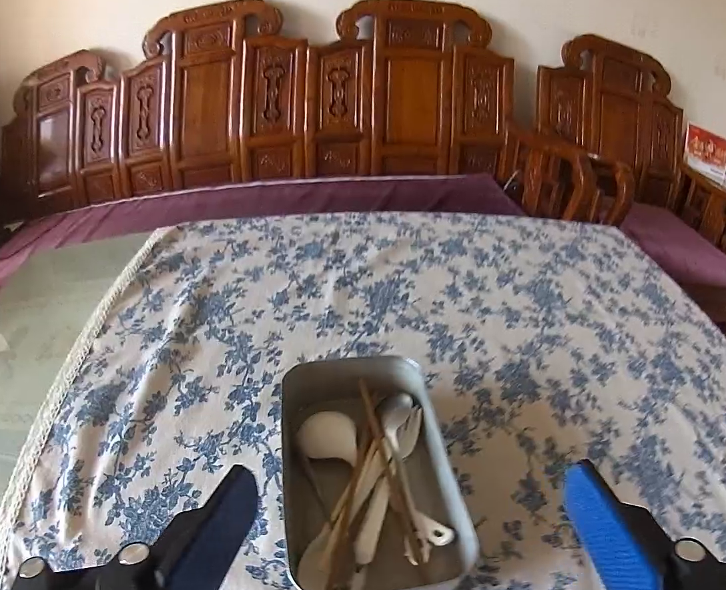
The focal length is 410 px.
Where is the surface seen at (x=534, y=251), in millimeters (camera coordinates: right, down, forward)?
(296, -82, 675)

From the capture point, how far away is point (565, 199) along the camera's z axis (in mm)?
959

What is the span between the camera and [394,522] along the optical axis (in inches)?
11.15

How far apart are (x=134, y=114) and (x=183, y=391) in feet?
4.366

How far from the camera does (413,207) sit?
1.118 m

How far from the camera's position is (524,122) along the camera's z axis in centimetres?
135.8

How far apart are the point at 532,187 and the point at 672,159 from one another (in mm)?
862

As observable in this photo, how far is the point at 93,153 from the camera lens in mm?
1279

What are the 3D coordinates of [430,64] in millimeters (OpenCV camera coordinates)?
(201, -800, 1239)

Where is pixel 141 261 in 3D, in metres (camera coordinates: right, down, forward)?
(-0.386, -0.069, 0.642)

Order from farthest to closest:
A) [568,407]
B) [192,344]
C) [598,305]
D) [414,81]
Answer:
[414,81] > [598,305] > [192,344] > [568,407]

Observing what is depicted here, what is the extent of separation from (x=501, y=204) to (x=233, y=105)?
94.7 cm

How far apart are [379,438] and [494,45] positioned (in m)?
1.443

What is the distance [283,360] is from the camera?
44.3 cm

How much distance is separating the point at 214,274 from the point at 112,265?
0.794 ft

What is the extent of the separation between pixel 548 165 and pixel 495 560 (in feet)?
3.353

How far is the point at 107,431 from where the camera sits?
356 mm

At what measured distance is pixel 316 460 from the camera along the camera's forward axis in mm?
332

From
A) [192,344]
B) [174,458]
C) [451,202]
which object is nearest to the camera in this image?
[174,458]

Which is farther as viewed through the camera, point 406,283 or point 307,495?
point 406,283

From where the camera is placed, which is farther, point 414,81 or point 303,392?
point 414,81

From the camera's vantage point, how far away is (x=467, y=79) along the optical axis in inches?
49.44

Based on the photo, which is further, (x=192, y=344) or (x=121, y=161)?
(x=121, y=161)
